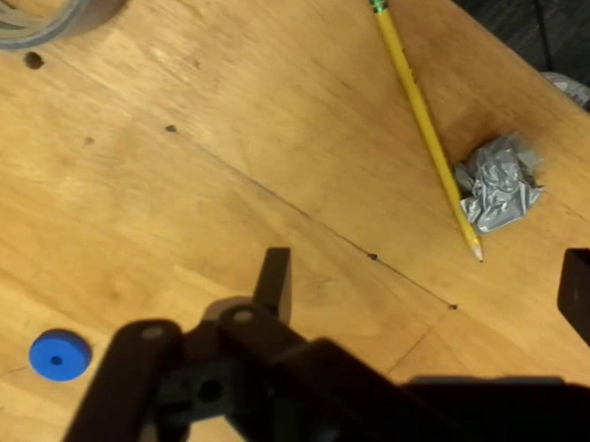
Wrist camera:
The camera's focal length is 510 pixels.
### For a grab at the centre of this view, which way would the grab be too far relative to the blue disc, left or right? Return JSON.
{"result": "right"}

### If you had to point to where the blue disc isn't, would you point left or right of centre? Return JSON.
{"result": "right"}

